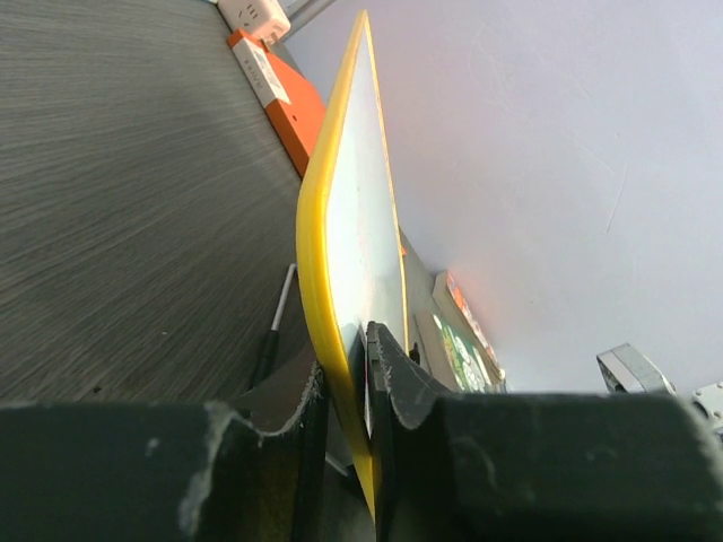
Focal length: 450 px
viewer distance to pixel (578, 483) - 0.031 metres
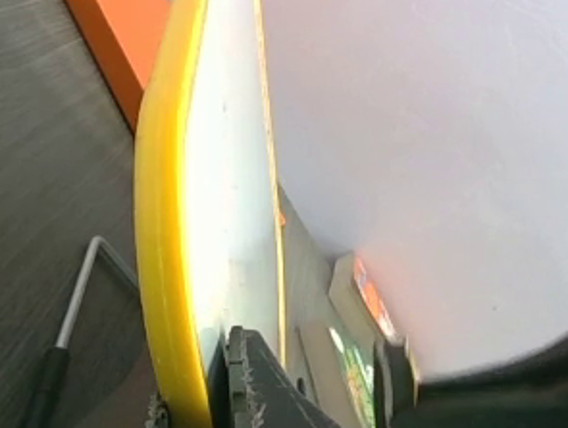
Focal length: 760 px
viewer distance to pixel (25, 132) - 0.377 metres
